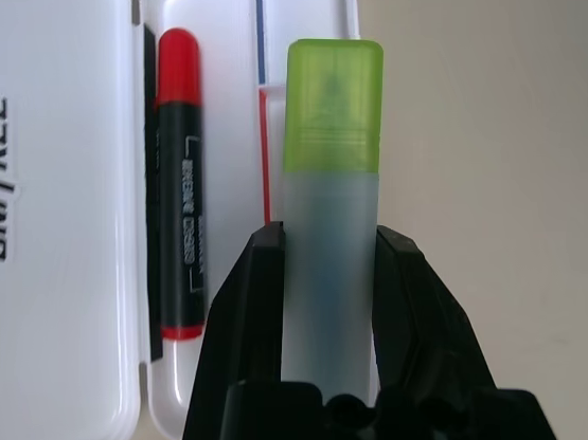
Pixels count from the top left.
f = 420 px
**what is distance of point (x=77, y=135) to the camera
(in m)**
0.154 meters.

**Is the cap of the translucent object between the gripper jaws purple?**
No

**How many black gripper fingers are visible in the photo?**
Two

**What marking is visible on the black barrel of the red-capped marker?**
White printed lettering

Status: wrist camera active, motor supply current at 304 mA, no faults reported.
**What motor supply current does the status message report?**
The reported motor supply current is 304 mA.

